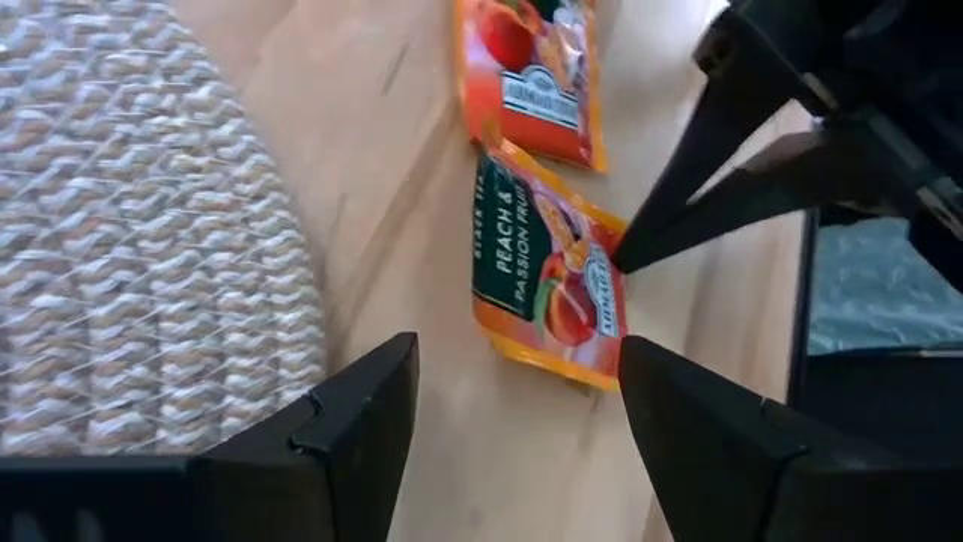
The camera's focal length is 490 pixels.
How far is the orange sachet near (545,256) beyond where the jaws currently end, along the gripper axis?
It's 0.035 m.
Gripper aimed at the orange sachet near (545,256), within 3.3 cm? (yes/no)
yes
